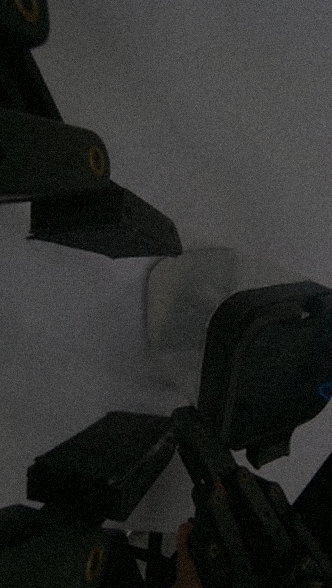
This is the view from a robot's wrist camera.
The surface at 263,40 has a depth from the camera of 181 mm.
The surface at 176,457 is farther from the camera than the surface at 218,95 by 95 mm.
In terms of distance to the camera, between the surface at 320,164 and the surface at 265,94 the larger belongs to the surface at 320,164.
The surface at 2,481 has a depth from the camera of 205 mm.
